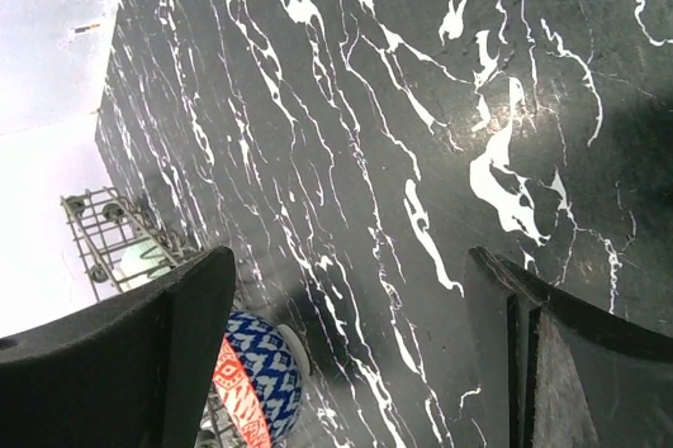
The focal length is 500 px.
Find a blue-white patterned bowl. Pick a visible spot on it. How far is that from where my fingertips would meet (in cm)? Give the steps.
Where the fingertips would meet: at (348, 254), depth ≈ 14.9 cm
Blue-white patterned bowl: at (269, 363), depth ≈ 35.3 cm
Ahead = object depth - fingertip depth = 35.3 - 14.9 = 20.4 cm
Right of the fingertips ≈ -6.8 cm
Down from the fingertips ≈ 10.1 cm
Straight-line distance = √(ahead² + right² + down²) = √(20.4² + (-6.8)² + 10.1²) = 23.8 cm
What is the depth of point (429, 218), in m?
0.22
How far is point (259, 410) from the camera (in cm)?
34.4
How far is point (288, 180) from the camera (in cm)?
31.9
